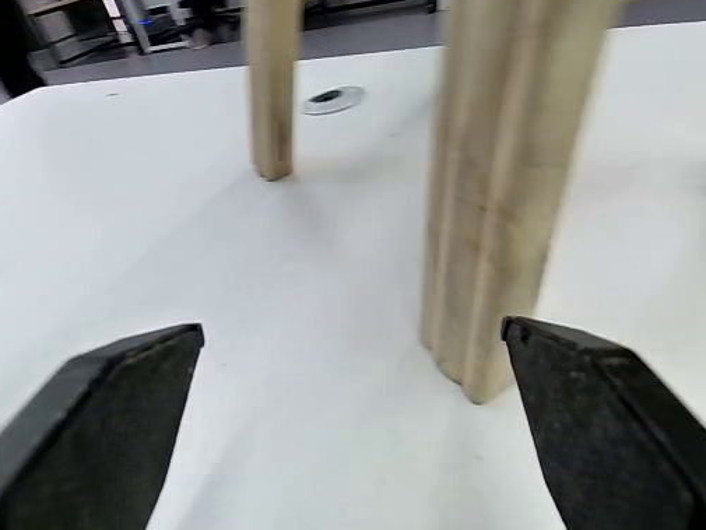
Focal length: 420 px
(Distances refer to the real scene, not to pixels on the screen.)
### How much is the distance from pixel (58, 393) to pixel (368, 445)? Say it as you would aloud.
Nine centimetres

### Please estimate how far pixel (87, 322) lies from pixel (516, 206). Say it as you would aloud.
Twenty centimetres

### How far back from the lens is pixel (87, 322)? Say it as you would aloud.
Twenty-one centimetres

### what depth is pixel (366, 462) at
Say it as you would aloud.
Thirteen centimetres

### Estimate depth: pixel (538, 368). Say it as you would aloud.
Eight centimetres

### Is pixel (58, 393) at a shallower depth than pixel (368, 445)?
Yes

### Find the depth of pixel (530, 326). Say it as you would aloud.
Nine centimetres

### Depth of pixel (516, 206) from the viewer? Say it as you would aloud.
Ten centimetres

